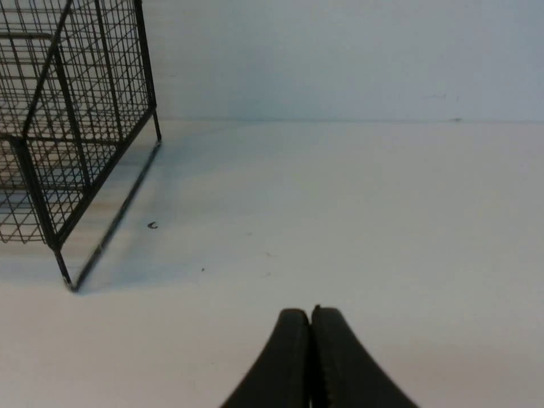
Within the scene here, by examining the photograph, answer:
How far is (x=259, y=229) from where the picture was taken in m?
0.410

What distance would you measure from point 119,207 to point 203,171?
8.7 centimetres

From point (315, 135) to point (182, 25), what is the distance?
0.574 feet

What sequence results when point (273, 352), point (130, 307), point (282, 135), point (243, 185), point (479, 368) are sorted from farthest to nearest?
point (282, 135)
point (243, 185)
point (130, 307)
point (479, 368)
point (273, 352)

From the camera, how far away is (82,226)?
1.403 ft

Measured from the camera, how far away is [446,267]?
14.22 inches

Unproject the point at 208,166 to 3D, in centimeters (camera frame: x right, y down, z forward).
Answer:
(-6.2, -3.7, 50.5)

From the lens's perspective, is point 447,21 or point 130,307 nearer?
point 130,307

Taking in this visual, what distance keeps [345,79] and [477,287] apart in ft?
0.946

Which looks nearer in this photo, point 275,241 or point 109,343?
point 109,343

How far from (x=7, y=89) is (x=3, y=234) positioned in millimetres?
231

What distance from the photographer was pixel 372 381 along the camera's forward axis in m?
0.082

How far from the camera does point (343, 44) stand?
52.9cm

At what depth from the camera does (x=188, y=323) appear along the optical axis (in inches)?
12.93

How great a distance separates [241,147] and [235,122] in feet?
0.205

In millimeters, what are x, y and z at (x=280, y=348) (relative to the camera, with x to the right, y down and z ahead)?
(2, 27, 94)

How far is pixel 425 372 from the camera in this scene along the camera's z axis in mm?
286

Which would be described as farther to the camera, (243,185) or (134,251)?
(243,185)

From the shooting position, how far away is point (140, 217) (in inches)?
17.15

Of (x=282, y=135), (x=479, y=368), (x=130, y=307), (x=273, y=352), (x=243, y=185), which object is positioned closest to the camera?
(x=273, y=352)

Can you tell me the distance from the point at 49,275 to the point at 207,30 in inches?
11.46

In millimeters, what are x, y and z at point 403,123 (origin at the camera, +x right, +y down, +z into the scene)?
(145, -89, 566)

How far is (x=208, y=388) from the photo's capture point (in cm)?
28.5
